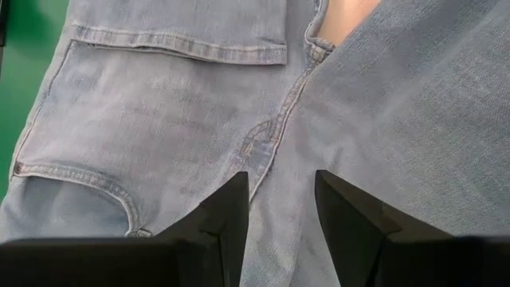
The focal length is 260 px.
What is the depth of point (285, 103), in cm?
24.2
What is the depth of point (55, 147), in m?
0.240
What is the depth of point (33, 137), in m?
0.245
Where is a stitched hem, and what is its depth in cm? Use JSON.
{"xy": [241, 55], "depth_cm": 24.7}
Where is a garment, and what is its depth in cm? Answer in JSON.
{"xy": [188, 96], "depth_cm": 24.5}
